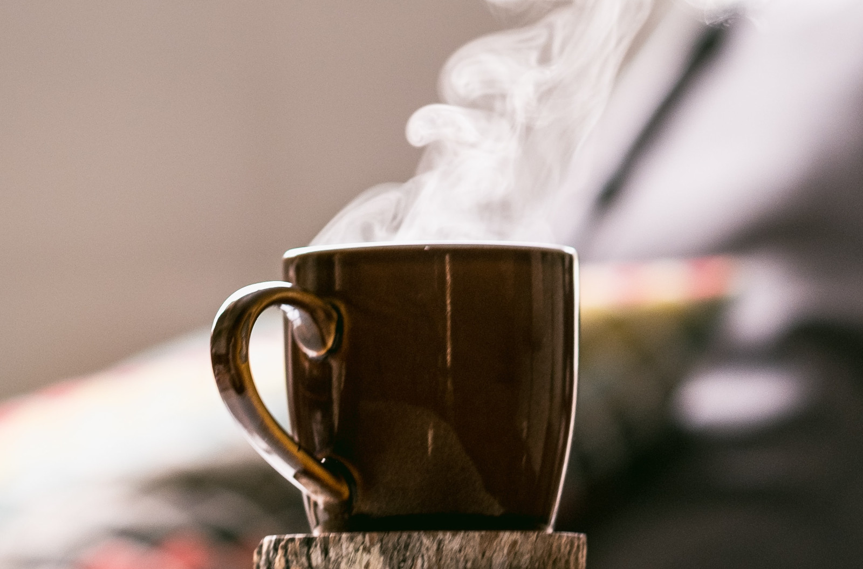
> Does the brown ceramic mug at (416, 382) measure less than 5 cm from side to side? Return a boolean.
False
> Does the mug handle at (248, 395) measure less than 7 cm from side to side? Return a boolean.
True
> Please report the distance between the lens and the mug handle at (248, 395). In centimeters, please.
Approx. 37.4 cm
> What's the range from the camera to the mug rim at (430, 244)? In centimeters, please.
Approx. 38.9 cm
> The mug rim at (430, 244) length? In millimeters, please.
Approx. 89 mm
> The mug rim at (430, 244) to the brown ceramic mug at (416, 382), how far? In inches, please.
Approx. 1.7 in
